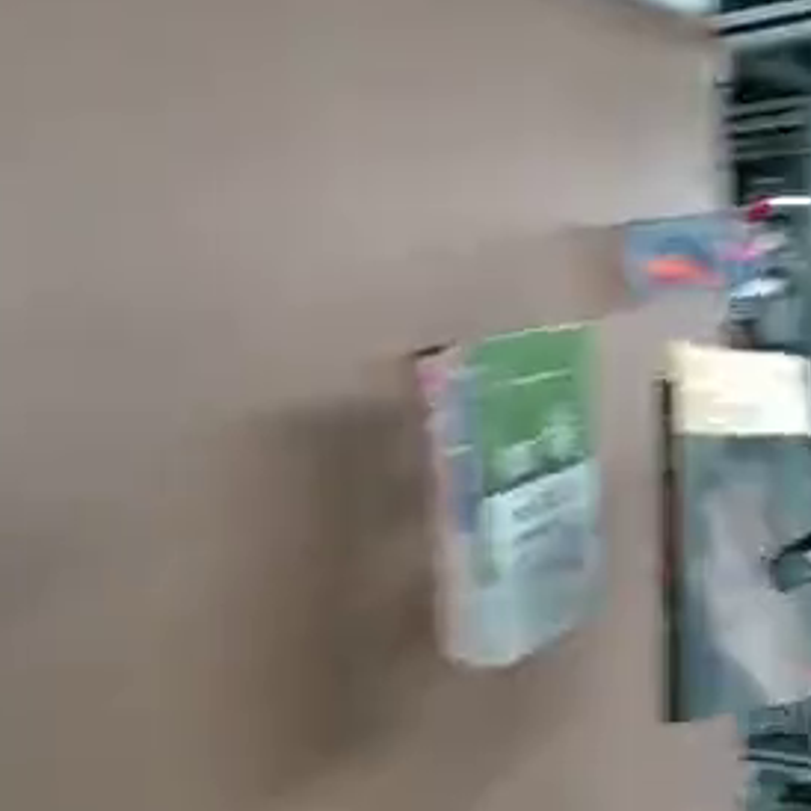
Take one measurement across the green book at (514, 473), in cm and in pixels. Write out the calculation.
Real span ~ 23.8 cm
Edge pixels: (504, 337), (529, 653)
Span in pixels = sqrt((529 - 504)**2 + (653 - 337)**2) = 317 px
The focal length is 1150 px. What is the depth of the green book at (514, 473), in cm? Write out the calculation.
Distance from the camera = focal length * real span / span in pixels = 1150 * 23.8 / 317 = 86.3 cm
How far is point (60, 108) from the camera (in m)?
0.547
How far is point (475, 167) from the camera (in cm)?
86.3
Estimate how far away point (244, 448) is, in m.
0.664
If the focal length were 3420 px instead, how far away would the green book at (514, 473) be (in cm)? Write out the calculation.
Distance from the camera = focal length * real span / span in pixels = 3420 * 23.8 / 317 = 256.8 cm
